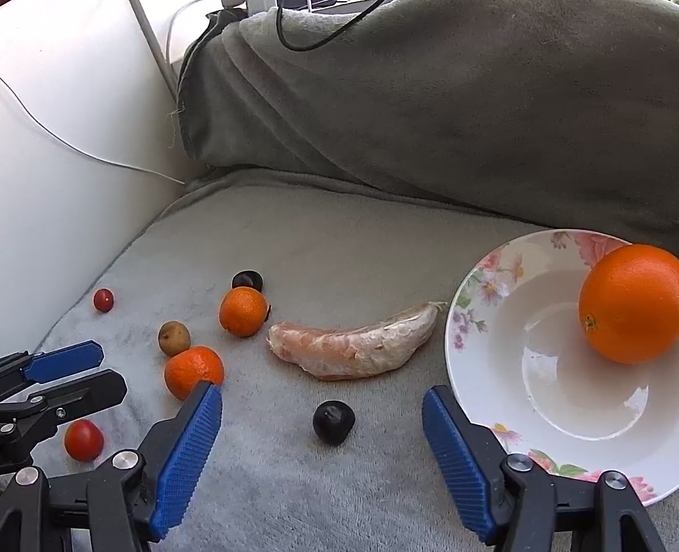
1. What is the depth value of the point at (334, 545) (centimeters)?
13.7 cm.
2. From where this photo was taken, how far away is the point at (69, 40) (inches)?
10.8 in.
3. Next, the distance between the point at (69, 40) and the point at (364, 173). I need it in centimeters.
40.1 cm.
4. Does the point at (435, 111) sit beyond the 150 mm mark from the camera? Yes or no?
Yes.
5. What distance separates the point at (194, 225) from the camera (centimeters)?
40.0 cm.
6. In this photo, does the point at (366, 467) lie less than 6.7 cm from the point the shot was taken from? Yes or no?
No.
